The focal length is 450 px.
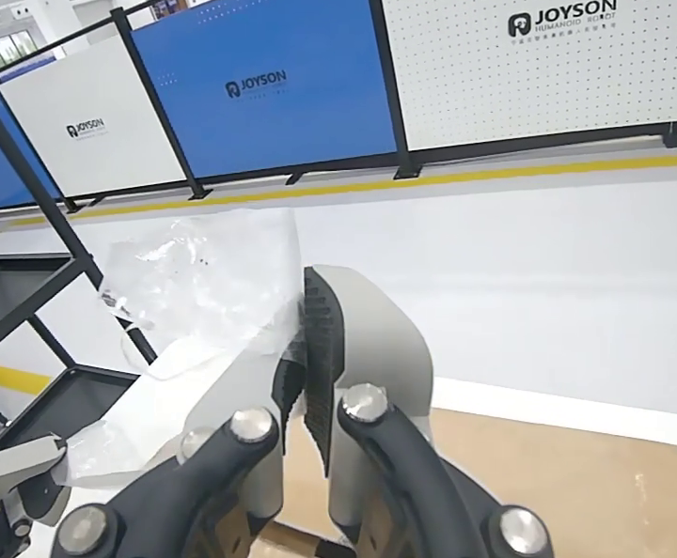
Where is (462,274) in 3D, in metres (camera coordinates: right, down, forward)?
(0.426, -0.002, 1.612)

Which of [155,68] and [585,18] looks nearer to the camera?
[585,18]

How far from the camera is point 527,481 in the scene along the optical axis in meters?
0.259

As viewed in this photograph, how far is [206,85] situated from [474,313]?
1741 mm

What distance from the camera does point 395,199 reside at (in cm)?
218.7

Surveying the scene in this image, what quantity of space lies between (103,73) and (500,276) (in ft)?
7.516

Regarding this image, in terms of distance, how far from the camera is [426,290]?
159.3 centimetres

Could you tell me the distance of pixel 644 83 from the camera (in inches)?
72.20

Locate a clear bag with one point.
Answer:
(194,290)

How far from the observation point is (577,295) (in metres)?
1.403

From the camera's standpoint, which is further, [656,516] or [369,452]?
[656,516]

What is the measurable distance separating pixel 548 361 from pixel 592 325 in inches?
7.55

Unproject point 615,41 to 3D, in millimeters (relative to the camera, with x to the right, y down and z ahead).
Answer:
(1101, -937, 1769)

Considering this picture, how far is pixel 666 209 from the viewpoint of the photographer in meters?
1.640

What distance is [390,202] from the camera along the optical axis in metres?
2.164

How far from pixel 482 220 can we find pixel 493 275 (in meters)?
0.363

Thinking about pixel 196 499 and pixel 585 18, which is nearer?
pixel 196 499

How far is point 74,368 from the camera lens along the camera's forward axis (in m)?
1.050
